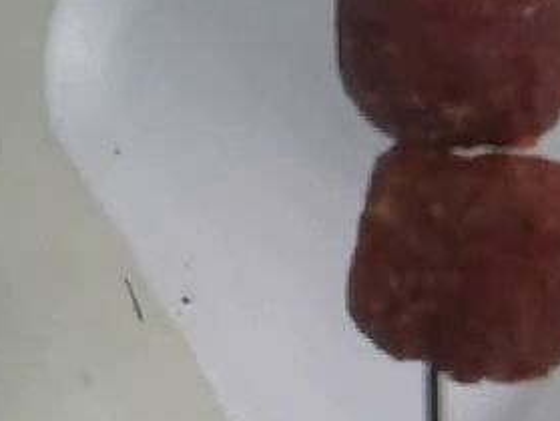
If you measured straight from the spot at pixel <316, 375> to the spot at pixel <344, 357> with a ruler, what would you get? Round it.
1 centimetre.
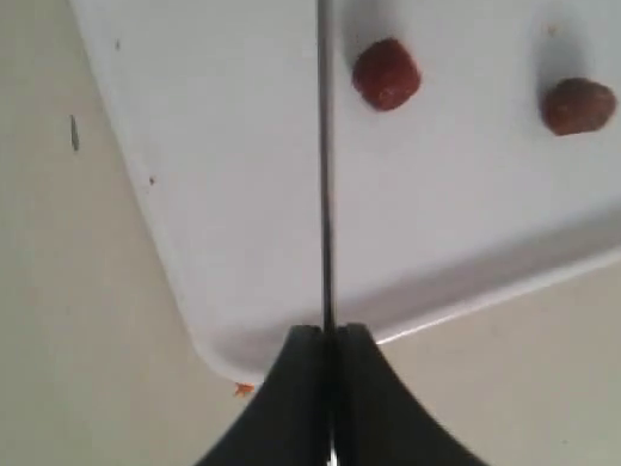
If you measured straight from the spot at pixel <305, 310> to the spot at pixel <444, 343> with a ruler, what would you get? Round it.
6 centimetres.
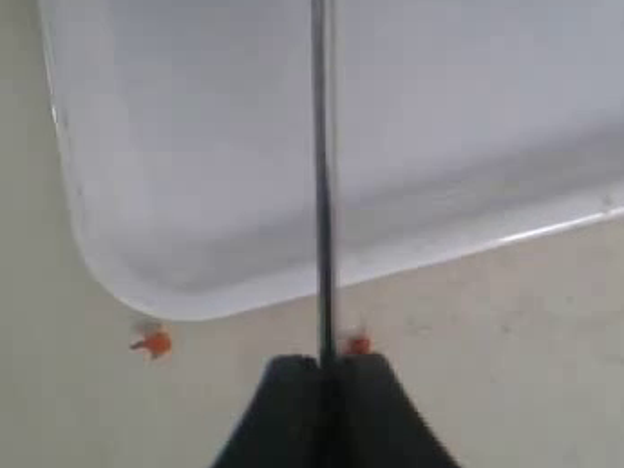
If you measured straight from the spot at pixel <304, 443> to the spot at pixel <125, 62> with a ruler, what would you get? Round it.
15 centimetres.
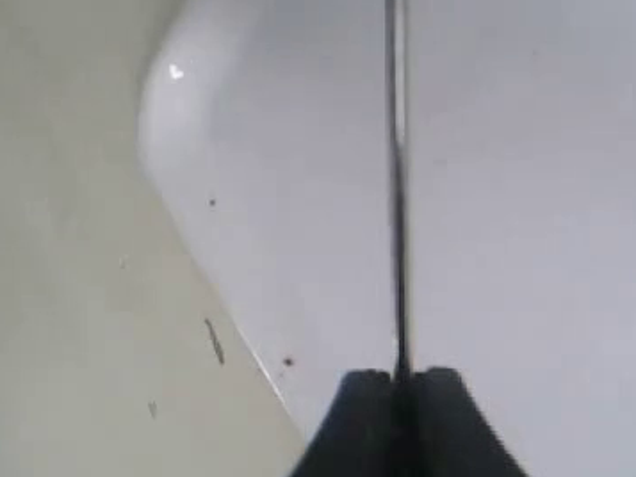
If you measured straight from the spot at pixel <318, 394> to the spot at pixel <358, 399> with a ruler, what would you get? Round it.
11 centimetres.
